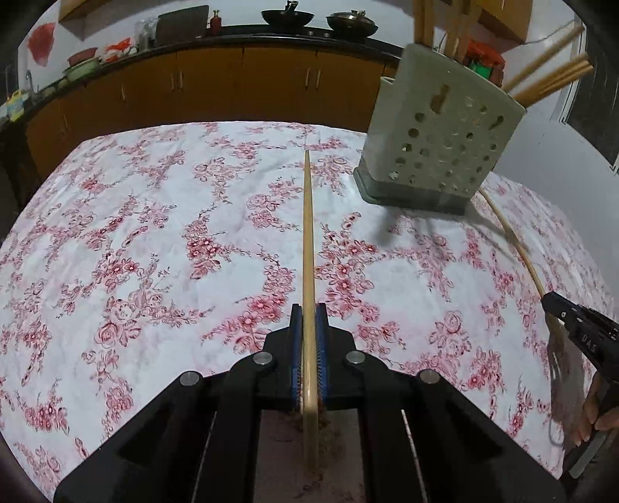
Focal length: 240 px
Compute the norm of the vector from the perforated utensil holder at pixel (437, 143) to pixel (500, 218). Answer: 179 mm.
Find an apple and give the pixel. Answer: No apple in view.
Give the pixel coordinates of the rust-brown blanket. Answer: Not in the image.
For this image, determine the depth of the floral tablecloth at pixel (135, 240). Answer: 146 mm.
